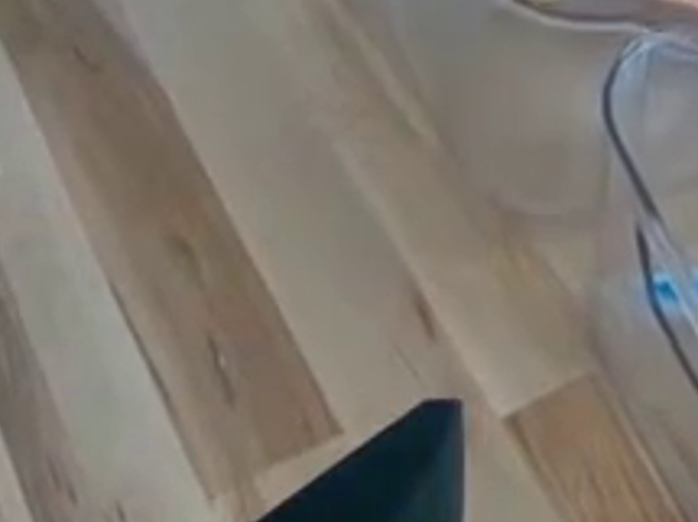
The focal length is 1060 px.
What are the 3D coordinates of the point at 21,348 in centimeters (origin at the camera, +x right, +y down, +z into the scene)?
(-9.7, 2.7, 34.6)

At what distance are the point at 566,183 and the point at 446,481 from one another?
29.1 cm

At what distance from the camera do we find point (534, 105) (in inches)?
15.32

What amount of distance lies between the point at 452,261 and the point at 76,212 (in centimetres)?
12.6

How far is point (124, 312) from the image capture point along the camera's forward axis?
1.149ft

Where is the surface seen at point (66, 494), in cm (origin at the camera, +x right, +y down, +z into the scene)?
(-7.7, 6.6, 31.7)

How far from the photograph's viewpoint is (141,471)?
0.320 m

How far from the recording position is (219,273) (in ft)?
1.170

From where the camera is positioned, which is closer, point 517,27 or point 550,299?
point 550,299

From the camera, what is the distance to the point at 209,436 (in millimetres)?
324

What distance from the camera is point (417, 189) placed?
1.215 feet

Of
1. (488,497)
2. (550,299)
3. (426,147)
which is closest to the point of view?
(488,497)

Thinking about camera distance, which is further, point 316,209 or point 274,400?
point 316,209

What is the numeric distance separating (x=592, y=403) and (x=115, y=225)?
168mm

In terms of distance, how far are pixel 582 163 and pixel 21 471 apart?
0.676 ft

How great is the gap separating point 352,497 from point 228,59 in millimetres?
340

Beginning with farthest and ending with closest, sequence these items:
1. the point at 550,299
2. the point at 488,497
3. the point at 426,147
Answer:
the point at 426,147
the point at 550,299
the point at 488,497

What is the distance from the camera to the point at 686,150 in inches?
14.72

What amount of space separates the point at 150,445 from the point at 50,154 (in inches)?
4.63

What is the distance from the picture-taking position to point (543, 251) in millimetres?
354

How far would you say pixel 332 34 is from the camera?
41.1 cm

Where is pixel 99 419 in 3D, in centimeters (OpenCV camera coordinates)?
(-7.1, 4.7, 33.0)

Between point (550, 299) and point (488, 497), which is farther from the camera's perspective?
point (550, 299)
